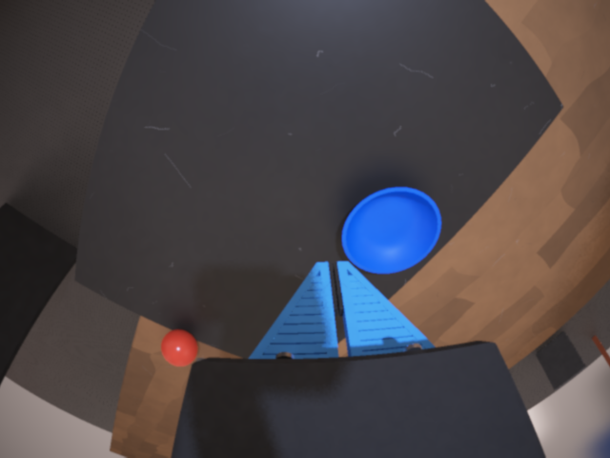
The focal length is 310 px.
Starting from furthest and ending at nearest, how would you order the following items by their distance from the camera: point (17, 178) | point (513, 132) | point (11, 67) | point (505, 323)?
1. point (17, 178)
2. point (11, 67)
3. point (505, 323)
4. point (513, 132)

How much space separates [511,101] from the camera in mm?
192

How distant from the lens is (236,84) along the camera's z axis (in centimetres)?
18.8

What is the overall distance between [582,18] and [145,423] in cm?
93.4

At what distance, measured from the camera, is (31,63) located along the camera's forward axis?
74.0cm

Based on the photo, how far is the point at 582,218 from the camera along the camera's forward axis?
0.838ft

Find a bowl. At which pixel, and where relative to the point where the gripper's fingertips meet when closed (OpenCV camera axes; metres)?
[391, 230], offset (0.061, -0.015, 0.122)

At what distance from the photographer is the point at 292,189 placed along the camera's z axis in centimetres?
23.3

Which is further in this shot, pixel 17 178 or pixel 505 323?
pixel 17 178

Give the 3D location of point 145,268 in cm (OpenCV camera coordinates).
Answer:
(-15.8, 3.9, 27.4)

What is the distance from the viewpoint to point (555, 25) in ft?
0.494

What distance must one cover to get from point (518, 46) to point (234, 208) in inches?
10.29

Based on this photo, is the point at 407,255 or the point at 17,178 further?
the point at 17,178

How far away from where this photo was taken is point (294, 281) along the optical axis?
286 mm

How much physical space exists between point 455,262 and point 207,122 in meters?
0.257

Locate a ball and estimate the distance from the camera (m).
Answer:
(179,347), 0.294 m

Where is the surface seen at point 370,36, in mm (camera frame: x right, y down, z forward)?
(42, -126, 172)

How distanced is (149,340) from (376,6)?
416 millimetres

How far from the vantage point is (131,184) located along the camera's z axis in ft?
0.739
